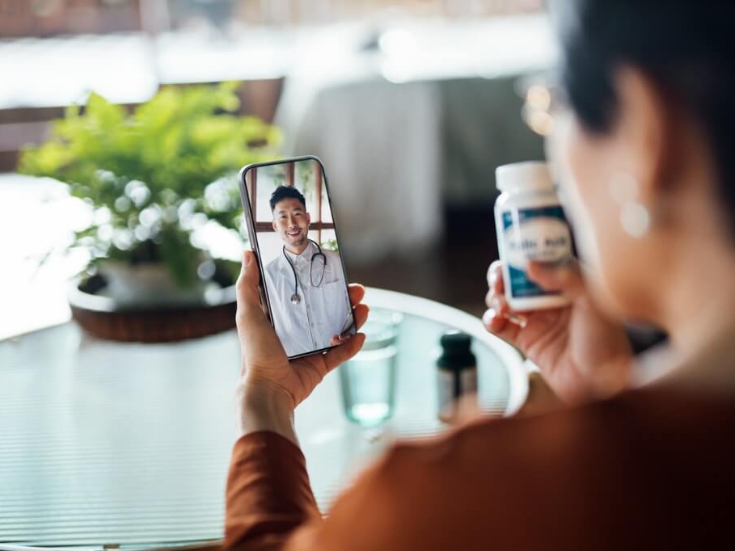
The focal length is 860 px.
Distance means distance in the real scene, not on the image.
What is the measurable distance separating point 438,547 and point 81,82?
207 inches

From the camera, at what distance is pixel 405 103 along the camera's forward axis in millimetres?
3067

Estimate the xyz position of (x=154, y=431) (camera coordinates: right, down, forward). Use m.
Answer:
(-0.26, 0.19, 1.07)

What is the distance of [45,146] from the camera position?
133 centimetres

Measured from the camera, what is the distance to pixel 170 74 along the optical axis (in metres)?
4.83

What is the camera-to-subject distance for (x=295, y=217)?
2.66ft

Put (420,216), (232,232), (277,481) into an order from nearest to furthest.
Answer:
(277,481) → (232,232) → (420,216)

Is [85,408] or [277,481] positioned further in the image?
[85,408]

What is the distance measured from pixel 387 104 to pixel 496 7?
2.07 meters

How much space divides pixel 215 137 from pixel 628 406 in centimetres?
102

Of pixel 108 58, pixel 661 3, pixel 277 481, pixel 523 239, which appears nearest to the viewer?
pixel 661 3

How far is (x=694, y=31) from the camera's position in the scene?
14.9 inches

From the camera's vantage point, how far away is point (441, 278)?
9.21ft

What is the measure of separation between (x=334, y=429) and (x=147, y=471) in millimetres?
230

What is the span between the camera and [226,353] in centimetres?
133

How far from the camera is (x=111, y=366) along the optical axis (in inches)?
50.0

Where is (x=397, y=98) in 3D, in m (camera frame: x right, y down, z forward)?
(0.11, -0.63, 3.07)

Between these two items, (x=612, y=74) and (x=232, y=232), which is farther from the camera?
(x=232, y=232)

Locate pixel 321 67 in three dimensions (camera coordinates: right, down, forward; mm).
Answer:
(-177, -801, 3328)

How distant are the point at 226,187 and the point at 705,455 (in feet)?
3.28

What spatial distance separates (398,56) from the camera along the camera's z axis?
3421 millimetres

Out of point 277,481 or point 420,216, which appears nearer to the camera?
point 277,481

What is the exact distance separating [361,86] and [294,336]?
238cm
